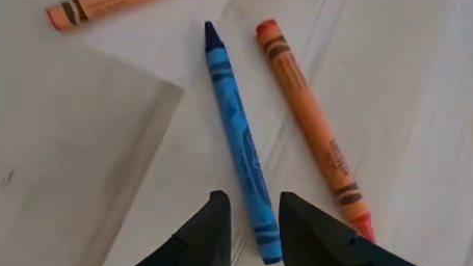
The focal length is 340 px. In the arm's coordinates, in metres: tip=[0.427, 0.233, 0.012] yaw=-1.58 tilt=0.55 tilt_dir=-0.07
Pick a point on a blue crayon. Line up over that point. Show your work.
Blue crayon: pixel (242, 149)
Spot straight below the gripper: (257, 205)
Error right in the image: about -0.005 m
Error up in the image: about 0.021 m
Image right, in the arm's axes = (cos(yaw), sin(yaw)) = (cos(-1.58), sin(-1.58)) = (-0.009, -1.000)
Image up, in the arm's axes = (-sin(yaw), cos(yaw)) = (1.000, -0.009)
Move = error right * image right + error up * image up = -0.005 * (-0.009, -1.000) + 0.021 * (1.000, -0.009) = (0.021, 0.005) m
Target = tip + move = (0.427, 0.233) + (0.021, 0.005) = (0.448, 0.238) m
Distance to move = sqrt(0.021^2 + 0.005^2) = 0.022 m
Lined up before moving (within 0.02 m)? 0.022 >= 0.02, so no
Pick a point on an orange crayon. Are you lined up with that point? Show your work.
Orange crayon: pixel (315, 129)
Spot straight below the gripper: (257, 205)
Error right in the image: about 0.023 m
Error up in the image: about 0.028 m
Image right, in the arm's axes = (cos(yaw), sin(yaw)) = (cos(-1.58), sin(-1.58)) = (-0.009, -1.000)
Image up, in the arm's axes = (-sin(yaw), cos(yaw)) = (1.000, -0.009)
Move = error right * image right + error up * image up = 0.023 * (-0.009, -1.000) + 0.028 * (1.000, -0.009) = (0.028, -0.023) m
Target = tip + move = (0.427, 0.233) + (0.028, -0.023) = (0.455, 0.210) m
Distance to move = sqrt(0.028^2 + (-0.023)^2) = 0.036 m
Lined up (within 0.02 m)? 0.036 >= 0.02, so no
